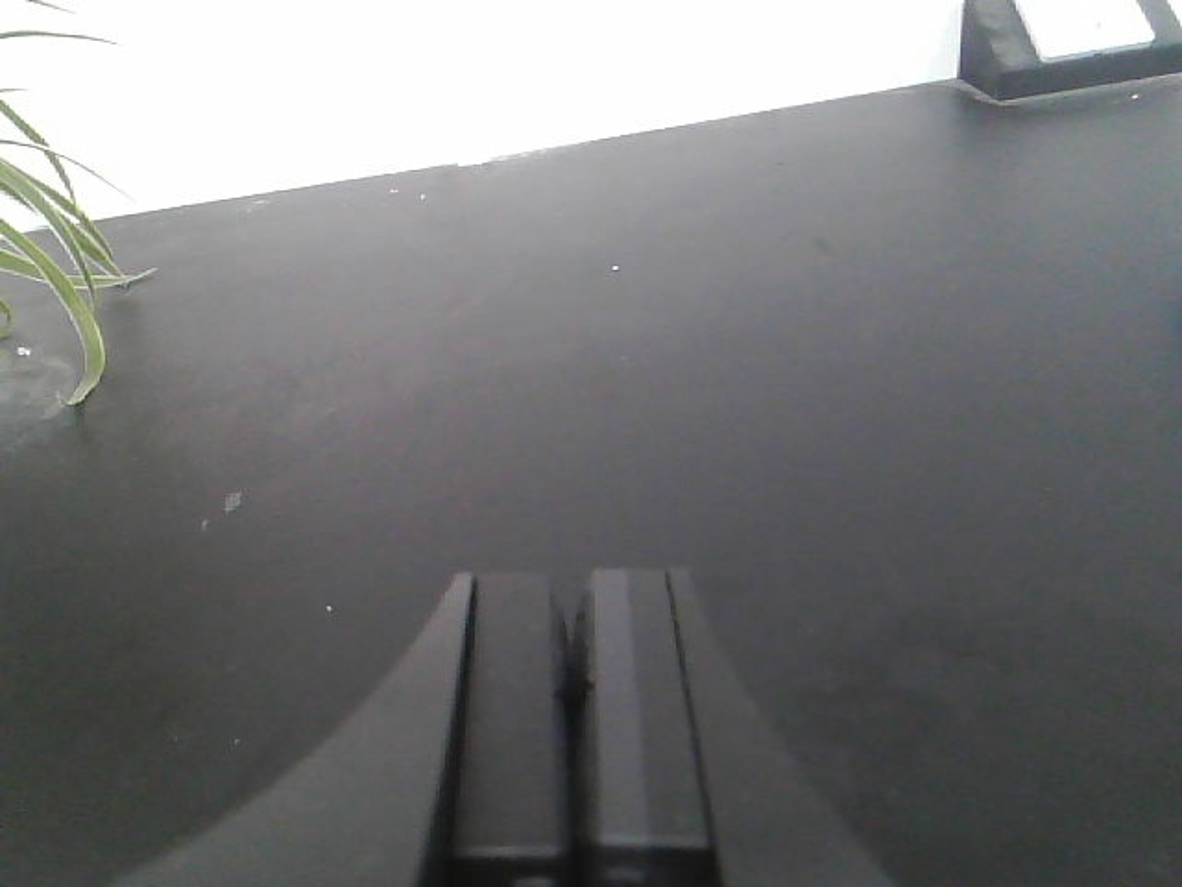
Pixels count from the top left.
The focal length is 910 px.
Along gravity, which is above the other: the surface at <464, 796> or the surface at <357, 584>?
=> the surface at <464, 796>
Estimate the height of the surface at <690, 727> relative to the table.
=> 6.4 inches
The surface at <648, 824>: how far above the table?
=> 6.5 inches
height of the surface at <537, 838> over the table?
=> 6.5 inches
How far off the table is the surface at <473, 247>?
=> 0.0 inches
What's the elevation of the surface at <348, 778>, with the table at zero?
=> 6.8 inches
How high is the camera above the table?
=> 9.2 inches
